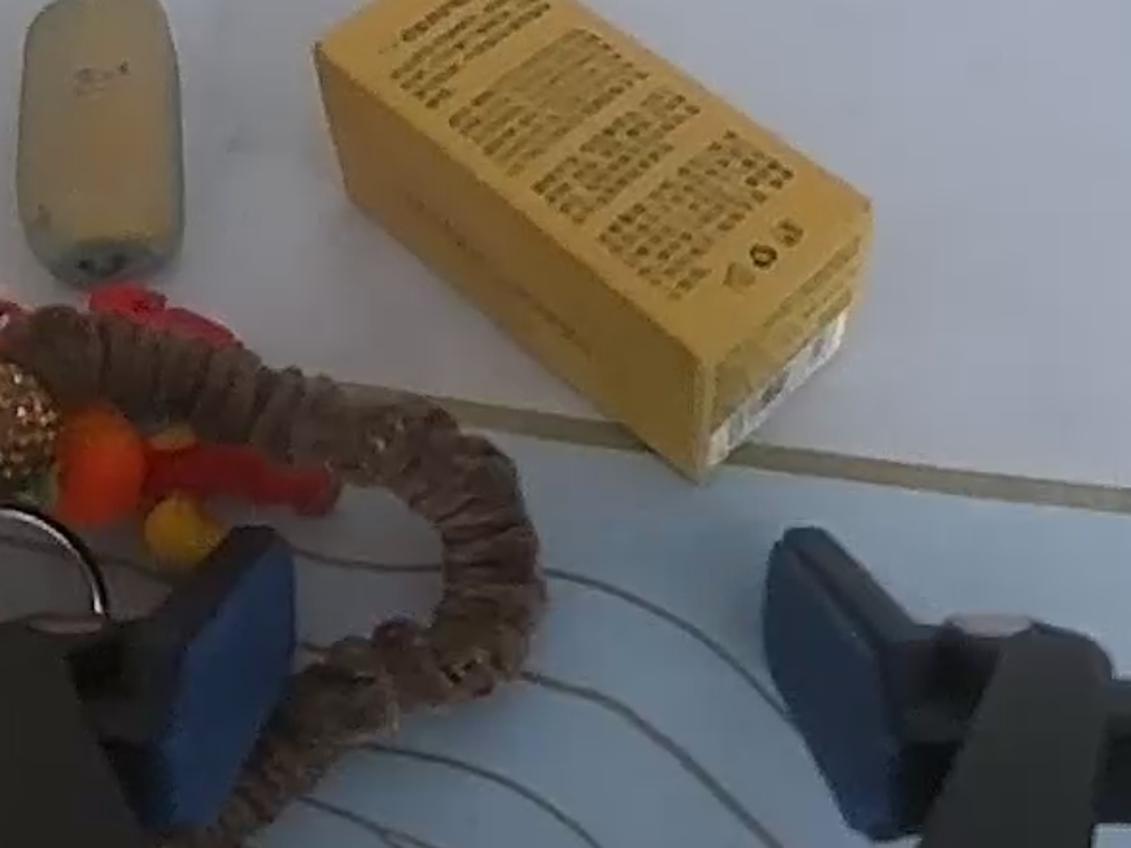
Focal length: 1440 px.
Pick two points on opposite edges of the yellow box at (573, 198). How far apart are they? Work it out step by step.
True size ≈ 4.0 cm
Edges: (486, 311), (674, 69)
Size in the image = √((674 - 486)² + (311 - 69)²) = 306 px
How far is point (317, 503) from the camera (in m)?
0.172
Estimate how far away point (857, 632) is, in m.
0.109
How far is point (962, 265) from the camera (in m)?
0.197
